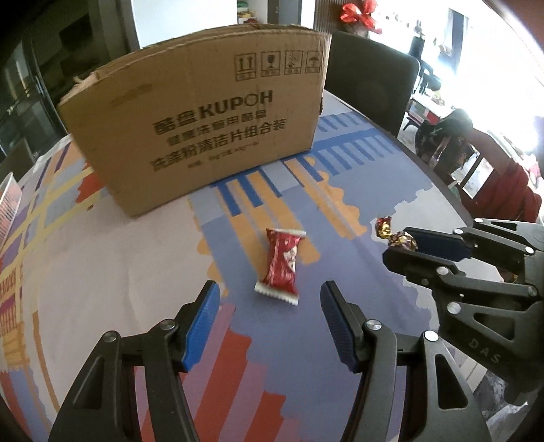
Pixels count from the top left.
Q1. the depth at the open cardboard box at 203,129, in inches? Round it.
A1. Along the camera's viewing axis, the open cardboard box at 203,129 is 6 inches out.

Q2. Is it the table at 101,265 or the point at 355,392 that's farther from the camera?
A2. Between the table at 101,265 and the point at 355,392, the one lying at greater depth is the table at 101,265.

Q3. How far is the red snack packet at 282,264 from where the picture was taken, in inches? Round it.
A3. The image puts the red snack packet at 282,264 at a depth of 6 inches.

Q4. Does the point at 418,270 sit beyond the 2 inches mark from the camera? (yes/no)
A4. Yes.

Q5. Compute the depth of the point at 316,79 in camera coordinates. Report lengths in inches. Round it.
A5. In this image, the depth of the point at 316,79 is roughly 6 inches.

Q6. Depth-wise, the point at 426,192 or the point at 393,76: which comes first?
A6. From the camera's viewpoint, the closer of the point at 426,192 and the point at 393,76 is the point at 426,192.

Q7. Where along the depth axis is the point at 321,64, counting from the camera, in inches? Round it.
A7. Judging by eye, the point at 321,64 is 6 inches from the camera.

